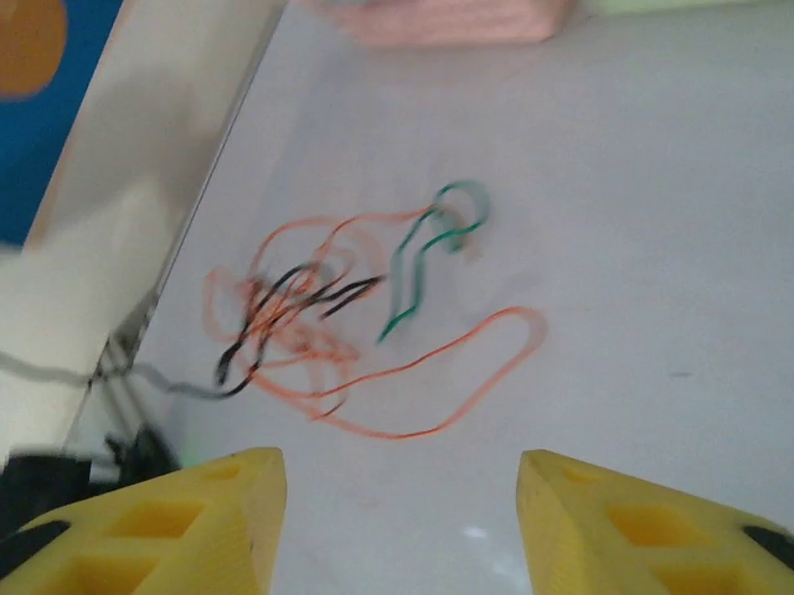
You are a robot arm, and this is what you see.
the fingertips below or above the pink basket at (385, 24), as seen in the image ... below
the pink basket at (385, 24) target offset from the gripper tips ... 0 inches left, then 4 inches up, then 13 inches forward
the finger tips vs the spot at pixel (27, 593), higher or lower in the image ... higher
